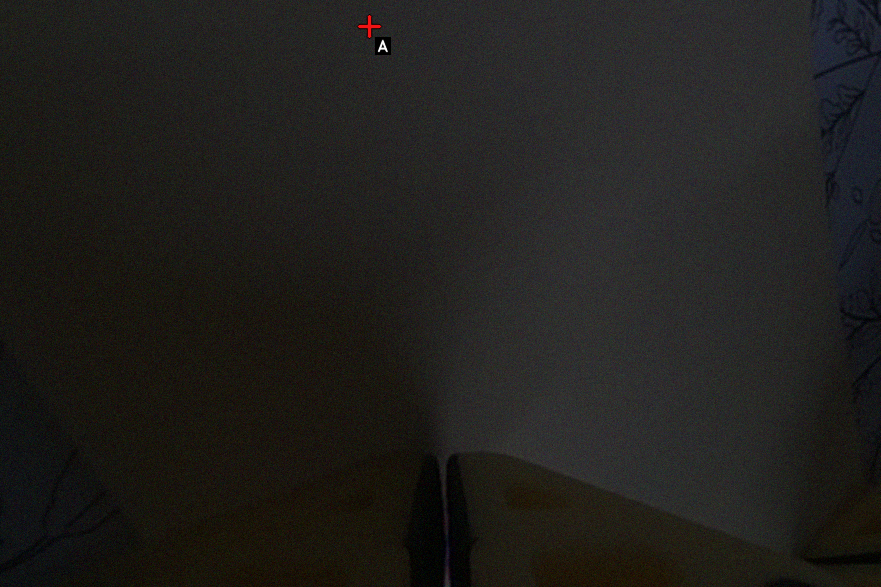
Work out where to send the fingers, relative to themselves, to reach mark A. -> It's 6 millimetres to the left, 49 millimetres up and 5 millimetres forward.
